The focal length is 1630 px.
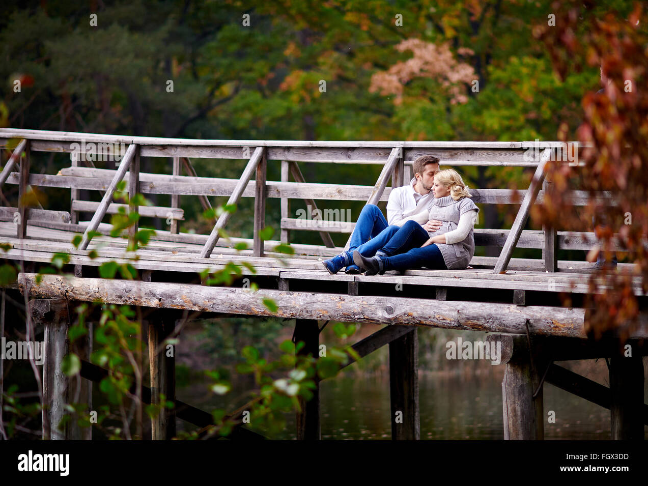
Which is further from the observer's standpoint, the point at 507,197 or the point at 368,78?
the point at 368,78

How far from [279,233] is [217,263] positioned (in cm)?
2538

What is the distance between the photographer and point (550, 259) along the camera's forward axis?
38.5 ft

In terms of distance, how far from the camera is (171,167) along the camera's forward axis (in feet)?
148

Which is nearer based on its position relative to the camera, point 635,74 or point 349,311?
point 635,74

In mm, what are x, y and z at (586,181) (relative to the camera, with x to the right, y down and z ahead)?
(859, -200, 5317)

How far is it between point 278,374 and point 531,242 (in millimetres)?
25757

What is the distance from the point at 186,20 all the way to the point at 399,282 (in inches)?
1349

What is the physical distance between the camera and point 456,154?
12.6m

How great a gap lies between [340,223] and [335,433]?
37.3 feet

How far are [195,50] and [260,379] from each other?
3916 centimetres

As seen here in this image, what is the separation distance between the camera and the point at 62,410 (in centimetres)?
1410

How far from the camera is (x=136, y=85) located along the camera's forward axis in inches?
1570

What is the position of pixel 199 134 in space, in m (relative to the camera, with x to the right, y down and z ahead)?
(-3.38, -2.95, 44.09)

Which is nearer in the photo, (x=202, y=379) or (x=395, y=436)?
(x=395, y=436)

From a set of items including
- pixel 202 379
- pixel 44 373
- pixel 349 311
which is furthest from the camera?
pixel 202 379

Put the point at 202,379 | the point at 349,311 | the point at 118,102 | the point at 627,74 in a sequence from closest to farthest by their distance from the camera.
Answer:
1. the point at 627,74
2. the point at 349,311
3. the point at 202,379
4. the point at 118,102

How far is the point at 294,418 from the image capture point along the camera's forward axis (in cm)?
2936

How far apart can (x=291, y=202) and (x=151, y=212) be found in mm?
25241

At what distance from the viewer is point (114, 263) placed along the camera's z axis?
5.81 meters

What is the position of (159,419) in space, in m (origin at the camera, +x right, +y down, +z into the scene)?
(-1.54, 1.66, 15.28)

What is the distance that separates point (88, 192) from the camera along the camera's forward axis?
1644 inches

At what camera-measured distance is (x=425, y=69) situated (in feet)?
116
